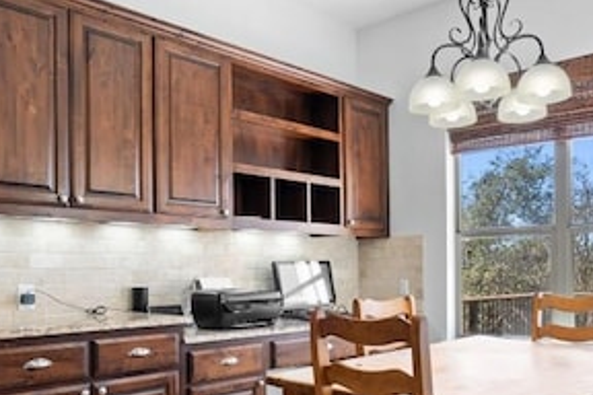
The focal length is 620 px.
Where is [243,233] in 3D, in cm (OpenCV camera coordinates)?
(-33, 25, 415)

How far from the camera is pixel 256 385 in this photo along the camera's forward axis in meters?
3.36

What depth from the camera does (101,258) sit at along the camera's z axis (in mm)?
3491

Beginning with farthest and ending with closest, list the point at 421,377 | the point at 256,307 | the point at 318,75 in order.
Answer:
1. the point at 318,75
2. the point at 256,307
3. the point at 421,377

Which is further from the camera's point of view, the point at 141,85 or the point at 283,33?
the point at 283,33

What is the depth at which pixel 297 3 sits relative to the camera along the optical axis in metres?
4.67

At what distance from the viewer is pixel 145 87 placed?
3383 millimetres

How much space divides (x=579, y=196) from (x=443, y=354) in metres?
1.85

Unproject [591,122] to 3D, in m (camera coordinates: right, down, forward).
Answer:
(1.80, -0.45, 3.67)

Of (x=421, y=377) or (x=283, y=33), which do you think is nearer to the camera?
(x=421, y=377)

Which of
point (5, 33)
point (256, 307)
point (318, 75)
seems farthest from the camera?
point (318, 75)

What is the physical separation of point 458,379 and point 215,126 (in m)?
2.20

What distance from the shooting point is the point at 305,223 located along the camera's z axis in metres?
4.10

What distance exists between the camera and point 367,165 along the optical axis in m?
4.58

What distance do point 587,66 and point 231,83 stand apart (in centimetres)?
213

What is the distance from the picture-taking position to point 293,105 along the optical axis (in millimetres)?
4586

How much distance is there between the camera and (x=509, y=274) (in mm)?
4088

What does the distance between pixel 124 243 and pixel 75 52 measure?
104 cm

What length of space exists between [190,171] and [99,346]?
1120mm

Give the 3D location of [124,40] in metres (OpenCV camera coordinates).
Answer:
(-0.84, -0.77, 3.34)

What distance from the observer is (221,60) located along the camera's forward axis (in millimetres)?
3748

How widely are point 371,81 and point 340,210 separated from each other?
119 centimetres

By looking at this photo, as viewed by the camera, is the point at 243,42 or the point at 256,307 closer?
the point at 256,307
